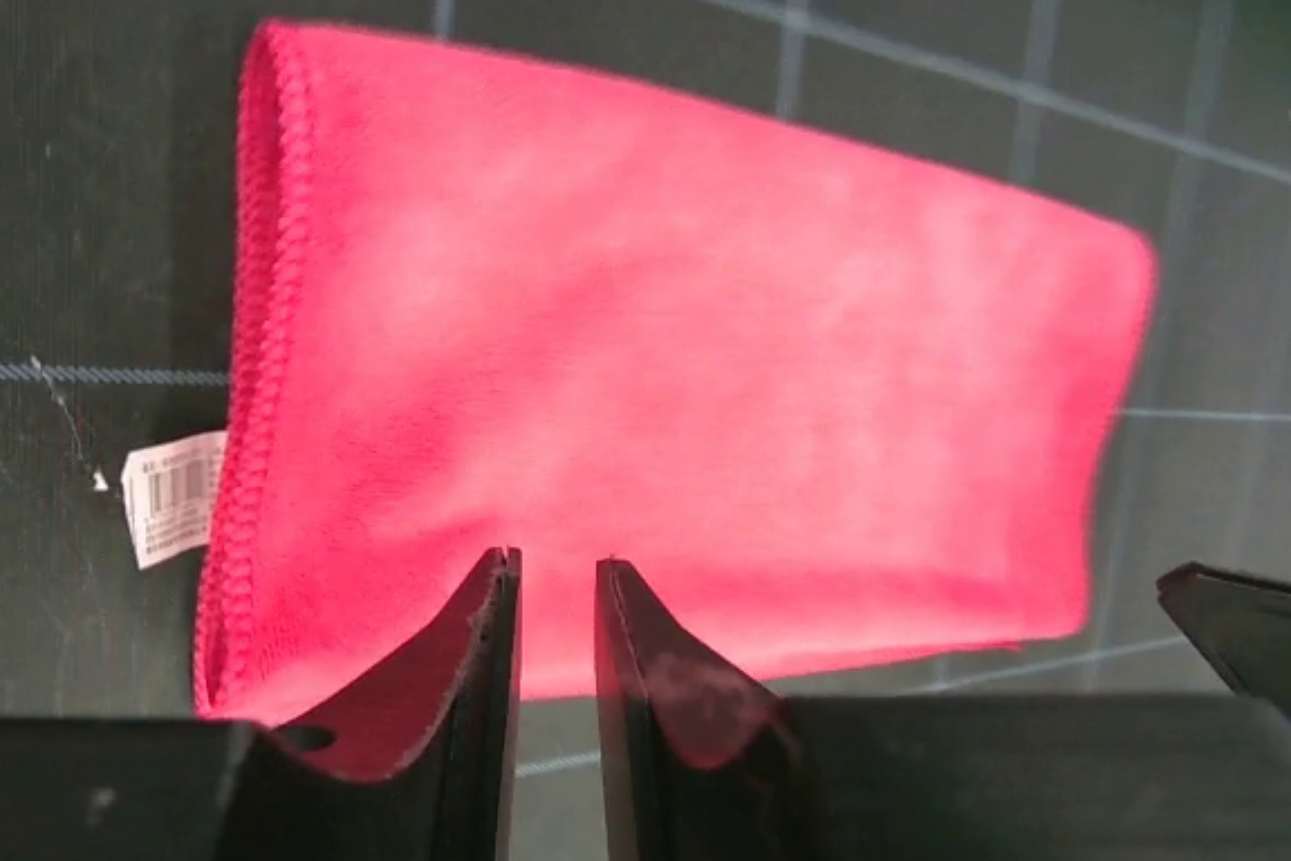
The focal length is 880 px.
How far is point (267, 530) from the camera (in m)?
0.179
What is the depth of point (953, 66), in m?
0.281
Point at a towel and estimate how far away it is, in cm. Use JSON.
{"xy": [570, 317], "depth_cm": 21.6}
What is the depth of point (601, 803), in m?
0.266
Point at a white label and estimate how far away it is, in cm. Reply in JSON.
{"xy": [166, 480], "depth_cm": 18.3}
